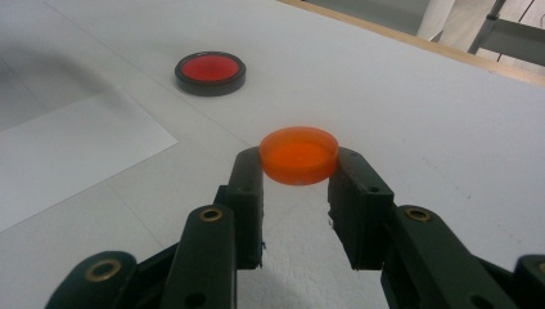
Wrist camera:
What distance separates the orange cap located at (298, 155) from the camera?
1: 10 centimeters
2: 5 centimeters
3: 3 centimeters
1

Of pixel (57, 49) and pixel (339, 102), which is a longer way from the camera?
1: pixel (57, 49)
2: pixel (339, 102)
1

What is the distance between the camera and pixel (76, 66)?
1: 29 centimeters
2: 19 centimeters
1

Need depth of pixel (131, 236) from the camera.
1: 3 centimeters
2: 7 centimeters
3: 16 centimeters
3

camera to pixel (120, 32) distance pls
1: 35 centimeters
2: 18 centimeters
1

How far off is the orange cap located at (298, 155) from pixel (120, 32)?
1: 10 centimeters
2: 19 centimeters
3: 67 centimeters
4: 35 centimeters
4

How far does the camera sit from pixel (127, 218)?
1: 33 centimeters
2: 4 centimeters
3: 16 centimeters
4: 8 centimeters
3

